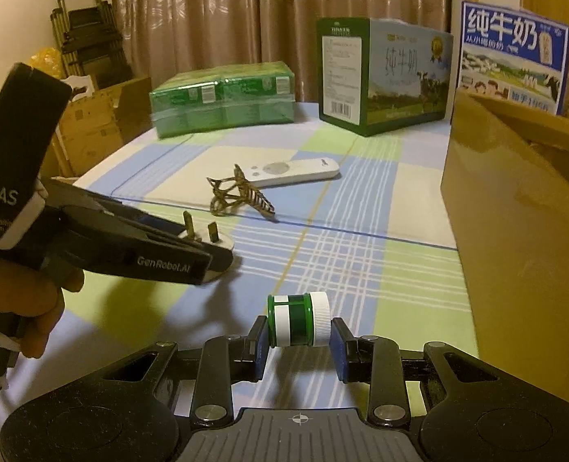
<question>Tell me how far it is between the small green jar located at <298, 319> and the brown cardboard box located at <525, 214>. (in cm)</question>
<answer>About 13.1cm.</answer>
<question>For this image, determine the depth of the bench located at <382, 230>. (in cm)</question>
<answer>About 27.9cm.</answer>
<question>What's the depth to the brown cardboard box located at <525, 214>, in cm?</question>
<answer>About 12.3cm.</answer>
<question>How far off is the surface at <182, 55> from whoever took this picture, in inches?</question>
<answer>About 56.6in.</answer>
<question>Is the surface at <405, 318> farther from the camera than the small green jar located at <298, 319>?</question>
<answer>Yes.</answer>
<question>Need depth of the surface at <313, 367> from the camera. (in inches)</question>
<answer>About 6.8in.</answer>
